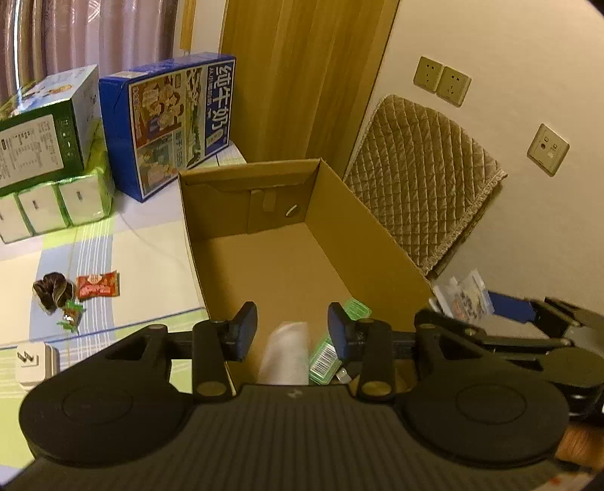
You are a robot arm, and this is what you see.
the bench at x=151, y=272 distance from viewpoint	37.0 cm.
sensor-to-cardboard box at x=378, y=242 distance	33.4 cm.
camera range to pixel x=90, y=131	38.3 cm.
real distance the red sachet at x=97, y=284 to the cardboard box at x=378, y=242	37.8 cm.
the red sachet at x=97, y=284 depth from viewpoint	31.7 cm.
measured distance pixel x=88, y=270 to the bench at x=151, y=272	10.6 cm.
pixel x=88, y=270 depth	34.1 cm.
